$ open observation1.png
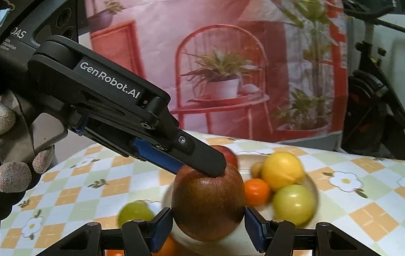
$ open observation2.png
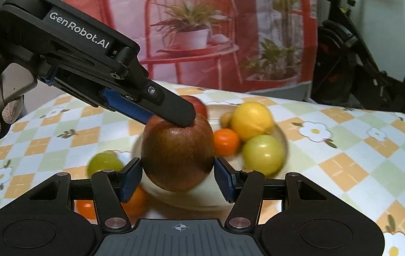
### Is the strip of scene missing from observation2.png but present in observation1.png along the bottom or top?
top

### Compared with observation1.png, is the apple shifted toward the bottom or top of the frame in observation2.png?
top

